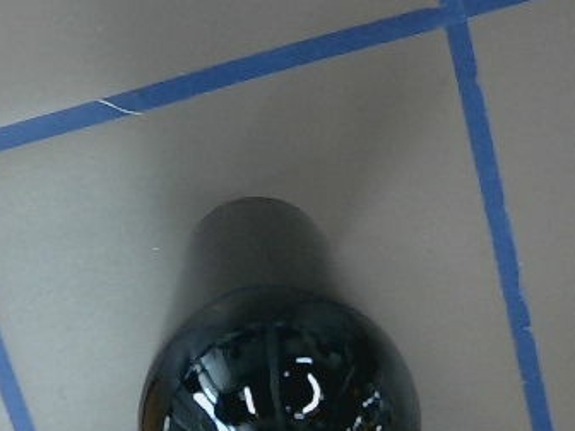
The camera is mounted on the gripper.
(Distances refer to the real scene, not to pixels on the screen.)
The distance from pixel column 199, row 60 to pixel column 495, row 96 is 13.4 centimeters.
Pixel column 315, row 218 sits 36.9 centimeters from the camera.
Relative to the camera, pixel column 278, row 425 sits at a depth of 17.5 centimeters.
